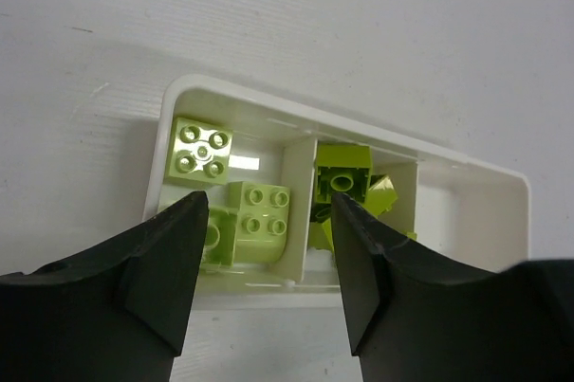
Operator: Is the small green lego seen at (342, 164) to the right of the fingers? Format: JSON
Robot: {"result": true}
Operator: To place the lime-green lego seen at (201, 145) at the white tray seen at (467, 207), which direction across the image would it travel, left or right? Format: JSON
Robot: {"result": "right"}
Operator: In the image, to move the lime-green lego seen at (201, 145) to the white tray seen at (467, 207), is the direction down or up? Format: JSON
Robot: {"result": "down"}
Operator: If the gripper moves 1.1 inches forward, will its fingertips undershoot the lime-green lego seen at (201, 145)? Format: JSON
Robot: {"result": true}
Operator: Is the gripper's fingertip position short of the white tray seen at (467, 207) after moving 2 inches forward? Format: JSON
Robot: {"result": true}
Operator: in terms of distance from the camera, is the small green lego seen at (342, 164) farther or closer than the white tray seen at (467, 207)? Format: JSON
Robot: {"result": "closer"}
